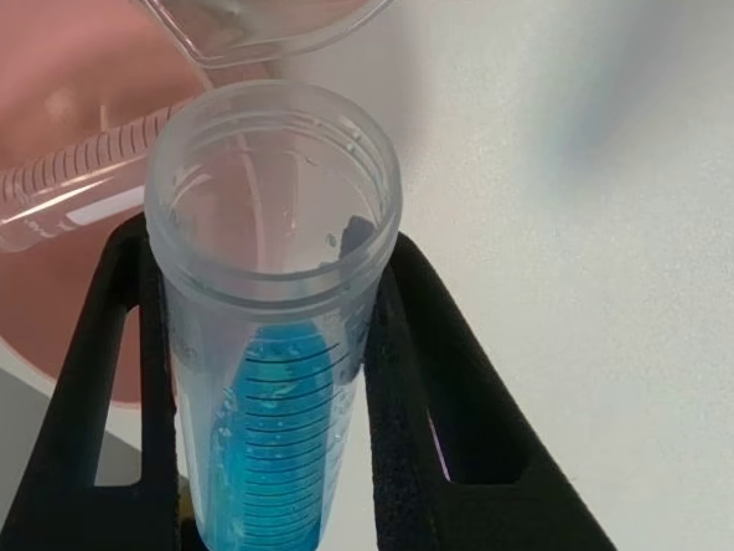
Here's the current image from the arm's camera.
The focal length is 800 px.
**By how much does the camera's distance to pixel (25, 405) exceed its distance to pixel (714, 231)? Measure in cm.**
Around 26.6 cm

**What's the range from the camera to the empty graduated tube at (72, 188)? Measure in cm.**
Around 26.7 cm

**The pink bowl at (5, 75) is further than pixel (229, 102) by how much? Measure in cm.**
Around 15.4 cm

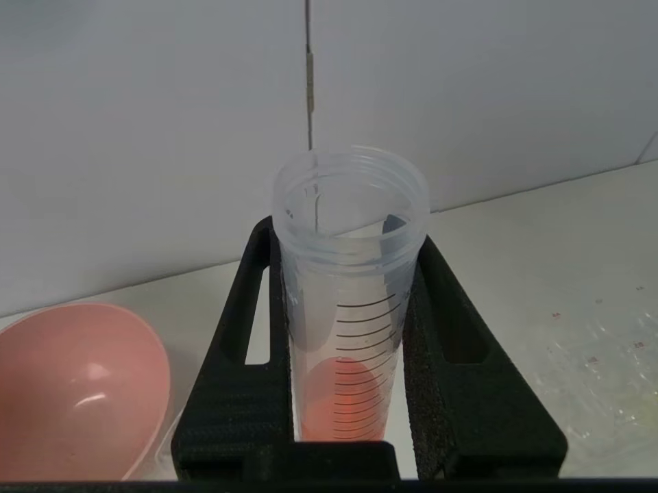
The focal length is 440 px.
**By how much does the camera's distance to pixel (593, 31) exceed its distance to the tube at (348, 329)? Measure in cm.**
Around 26.9 cm

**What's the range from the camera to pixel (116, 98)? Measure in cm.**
Around 28.1 cm

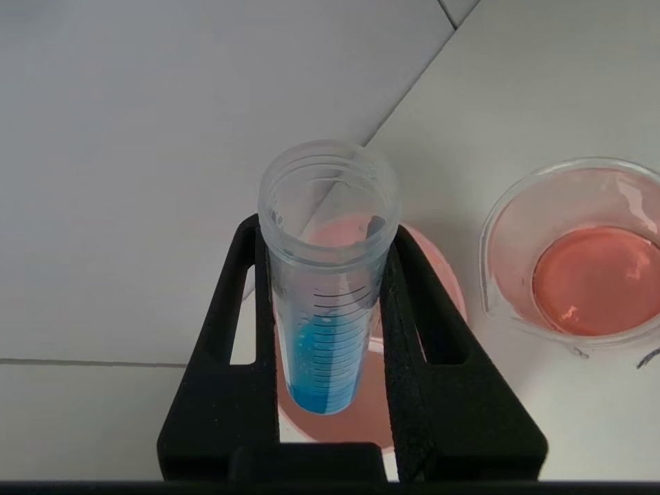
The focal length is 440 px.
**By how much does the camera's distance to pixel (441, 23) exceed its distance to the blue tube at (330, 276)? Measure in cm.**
Around 26.0 cm

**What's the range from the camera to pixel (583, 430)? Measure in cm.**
Around 27.5 cm

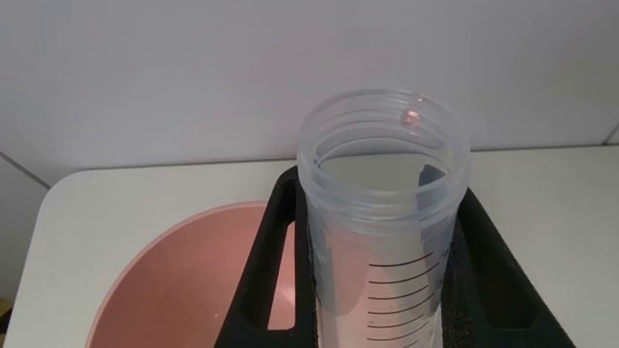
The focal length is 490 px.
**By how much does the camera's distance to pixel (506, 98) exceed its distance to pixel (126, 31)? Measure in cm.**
Around 4.3 cm

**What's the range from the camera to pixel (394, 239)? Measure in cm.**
Around 9.5 cm

